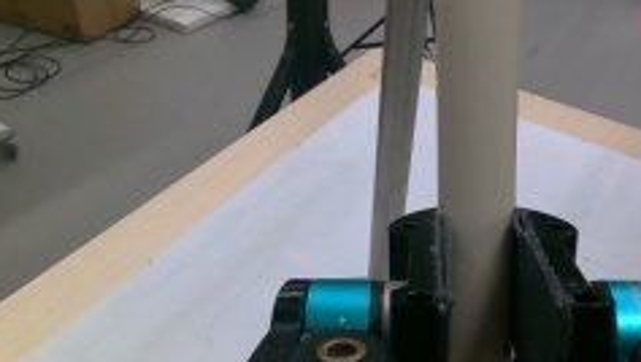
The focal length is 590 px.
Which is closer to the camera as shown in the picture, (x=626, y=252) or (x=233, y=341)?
(x=233, y=341)

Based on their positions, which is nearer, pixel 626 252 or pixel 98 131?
pixel 626 252

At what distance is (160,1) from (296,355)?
8.279ft

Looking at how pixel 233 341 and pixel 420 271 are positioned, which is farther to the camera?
pixel 233 341

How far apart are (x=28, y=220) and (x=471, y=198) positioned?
1.554 metres

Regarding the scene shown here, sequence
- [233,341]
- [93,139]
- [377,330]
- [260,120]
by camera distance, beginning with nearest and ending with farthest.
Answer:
1. [377,330]
2. [233,341]
3. [260,120]
4. [93,139]

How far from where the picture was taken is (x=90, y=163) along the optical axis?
1657 mm

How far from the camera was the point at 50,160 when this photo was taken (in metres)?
1.668

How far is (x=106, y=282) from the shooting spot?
1.561ft

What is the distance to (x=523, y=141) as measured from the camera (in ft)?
2.105

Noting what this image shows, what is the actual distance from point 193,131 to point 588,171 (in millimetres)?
1357

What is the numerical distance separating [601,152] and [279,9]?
6.638ft

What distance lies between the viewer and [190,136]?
69.39 inches

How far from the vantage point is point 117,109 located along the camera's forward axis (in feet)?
6.148

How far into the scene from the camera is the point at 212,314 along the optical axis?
0.447 meters

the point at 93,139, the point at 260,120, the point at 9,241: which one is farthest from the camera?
the point at 93,139

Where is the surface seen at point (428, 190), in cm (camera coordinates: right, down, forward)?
(10.7, 0.9, 56.9)

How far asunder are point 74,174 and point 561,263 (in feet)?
5.490

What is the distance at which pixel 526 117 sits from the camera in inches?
27.48

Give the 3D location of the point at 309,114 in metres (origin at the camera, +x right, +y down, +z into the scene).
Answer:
(-0.009, -0.074, 0.686)

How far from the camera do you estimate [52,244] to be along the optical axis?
4.654ft

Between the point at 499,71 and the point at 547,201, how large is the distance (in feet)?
1.676

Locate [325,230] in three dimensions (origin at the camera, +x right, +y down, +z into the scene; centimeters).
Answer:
(0.6, 4.4, 52.0)
